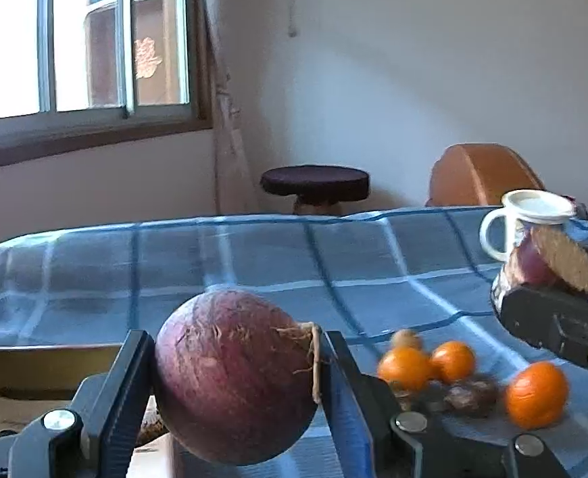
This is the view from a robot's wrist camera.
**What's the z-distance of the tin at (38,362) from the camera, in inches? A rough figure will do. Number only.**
10

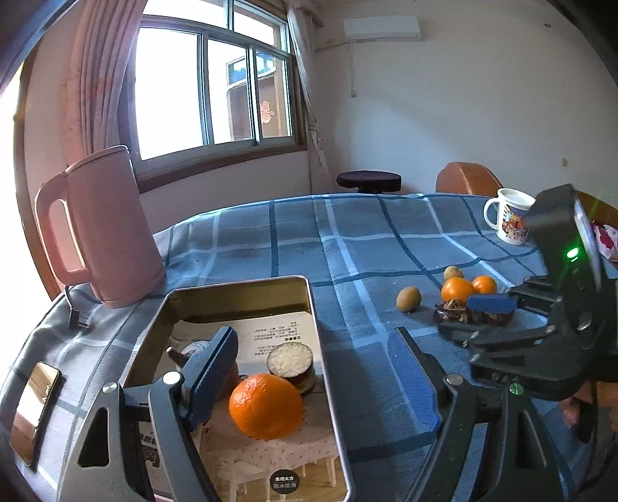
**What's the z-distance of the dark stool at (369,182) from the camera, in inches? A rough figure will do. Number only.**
78

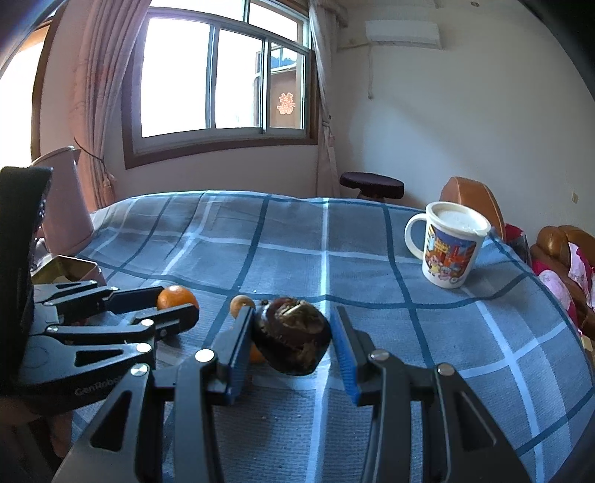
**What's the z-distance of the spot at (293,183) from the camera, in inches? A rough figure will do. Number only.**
84

